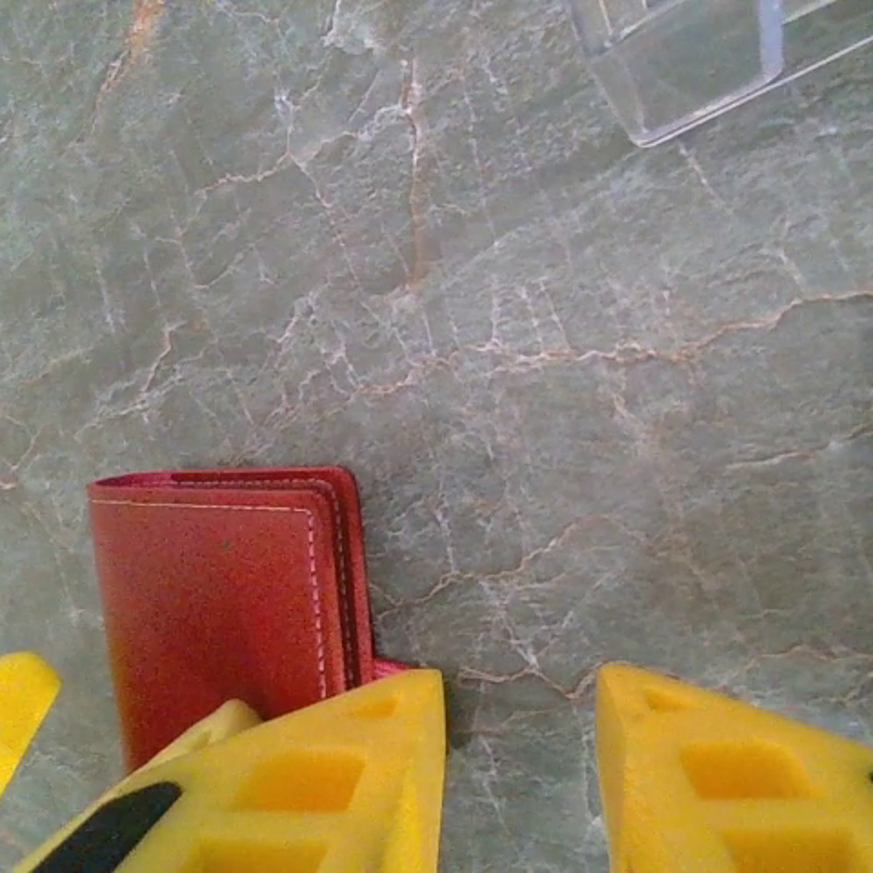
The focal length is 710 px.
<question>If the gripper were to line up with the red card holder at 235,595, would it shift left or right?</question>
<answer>left</answer>
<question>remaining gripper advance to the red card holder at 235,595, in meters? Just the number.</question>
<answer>0.047</answer>
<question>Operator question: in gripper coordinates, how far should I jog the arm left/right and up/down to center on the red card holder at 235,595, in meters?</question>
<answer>0.058 to the left / 0.022 down</answer>
